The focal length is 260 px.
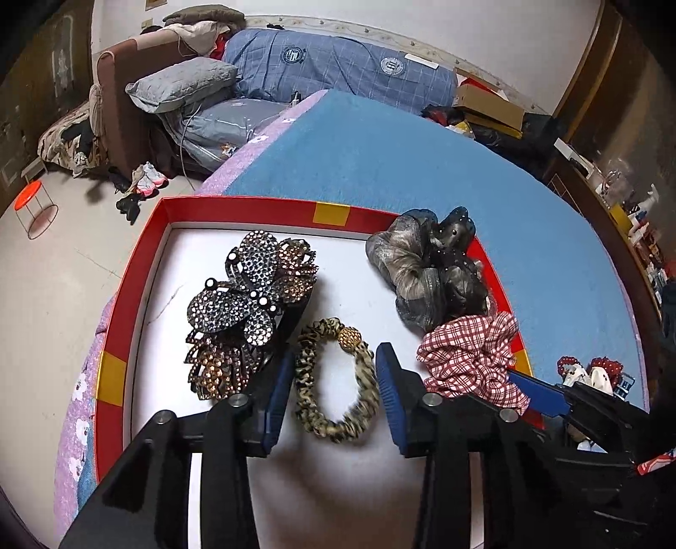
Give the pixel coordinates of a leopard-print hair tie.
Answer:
[338,381]

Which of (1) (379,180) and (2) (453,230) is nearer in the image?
(2) (453,230)

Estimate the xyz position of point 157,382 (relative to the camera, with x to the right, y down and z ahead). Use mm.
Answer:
(-98, 58, 107)

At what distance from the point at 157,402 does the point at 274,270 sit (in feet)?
0.32

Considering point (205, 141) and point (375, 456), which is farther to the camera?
point (205, 141)

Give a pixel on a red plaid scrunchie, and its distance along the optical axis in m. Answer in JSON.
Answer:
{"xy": [474, 360], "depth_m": 0.128}

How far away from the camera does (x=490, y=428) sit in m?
0.06

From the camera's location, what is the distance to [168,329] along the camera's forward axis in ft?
0.41

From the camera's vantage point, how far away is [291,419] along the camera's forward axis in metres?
0.12

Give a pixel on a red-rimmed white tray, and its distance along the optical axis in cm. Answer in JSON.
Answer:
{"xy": [139, 271], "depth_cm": 12.3}

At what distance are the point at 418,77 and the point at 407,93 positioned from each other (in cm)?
13.5

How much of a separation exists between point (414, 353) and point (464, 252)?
0.08 metres

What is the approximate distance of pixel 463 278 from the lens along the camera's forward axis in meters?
0.14

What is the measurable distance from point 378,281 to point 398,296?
0.84 inches

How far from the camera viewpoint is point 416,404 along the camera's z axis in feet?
0.25

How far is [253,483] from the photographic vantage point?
0.09m

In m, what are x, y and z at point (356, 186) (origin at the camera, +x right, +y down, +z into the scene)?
(0.019, -0.090, 0.256)

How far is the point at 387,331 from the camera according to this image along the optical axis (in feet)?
0.53

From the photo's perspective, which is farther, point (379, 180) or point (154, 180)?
point (154, 180)

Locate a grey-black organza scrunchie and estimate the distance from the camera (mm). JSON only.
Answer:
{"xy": [431, 271], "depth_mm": 151}

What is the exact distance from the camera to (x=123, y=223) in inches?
41.75
